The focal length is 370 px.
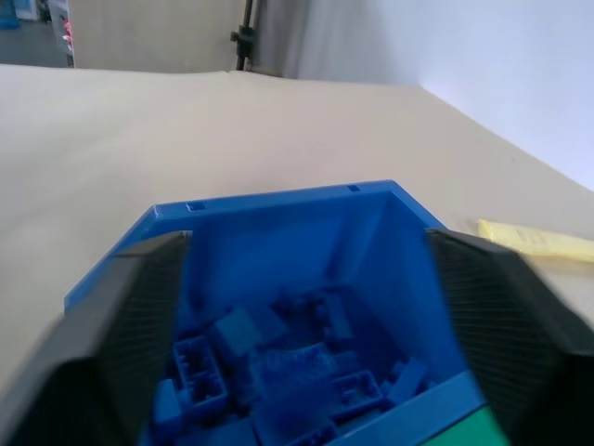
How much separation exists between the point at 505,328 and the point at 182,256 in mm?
75

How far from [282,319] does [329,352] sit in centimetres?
3.2

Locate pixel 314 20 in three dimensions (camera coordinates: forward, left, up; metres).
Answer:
(1.025, -0.061, 0.565)

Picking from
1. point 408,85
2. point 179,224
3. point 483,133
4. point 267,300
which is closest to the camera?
point 179,224

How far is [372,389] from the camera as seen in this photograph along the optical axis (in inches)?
6.95

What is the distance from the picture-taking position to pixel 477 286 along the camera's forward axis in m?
0.076

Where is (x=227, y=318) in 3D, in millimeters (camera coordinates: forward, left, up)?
(184, 33, -48)

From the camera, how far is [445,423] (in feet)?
0.363

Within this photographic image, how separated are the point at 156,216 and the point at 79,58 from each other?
882 millimetres

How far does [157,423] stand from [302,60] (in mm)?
1121

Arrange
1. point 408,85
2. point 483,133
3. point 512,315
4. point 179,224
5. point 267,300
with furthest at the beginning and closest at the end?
point 408,85, point 483,133, point 267,300, point 179,224, point 512,315

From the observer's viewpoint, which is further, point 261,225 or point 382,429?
point 261,225

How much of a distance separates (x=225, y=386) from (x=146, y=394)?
0.333ft

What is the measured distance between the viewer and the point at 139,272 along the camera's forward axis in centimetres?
7.0

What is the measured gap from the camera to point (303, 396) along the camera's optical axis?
165 millimetres

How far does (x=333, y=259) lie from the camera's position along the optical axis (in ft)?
0.735

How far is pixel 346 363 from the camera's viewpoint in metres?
0.190

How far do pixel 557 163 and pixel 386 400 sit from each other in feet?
1.839

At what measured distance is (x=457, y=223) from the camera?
35.4cm

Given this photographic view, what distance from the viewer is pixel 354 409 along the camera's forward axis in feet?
0.548

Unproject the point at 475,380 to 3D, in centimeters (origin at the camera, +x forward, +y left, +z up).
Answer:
(7.9, -4.0, -3.4)

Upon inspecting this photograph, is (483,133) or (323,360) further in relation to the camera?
(483,133)
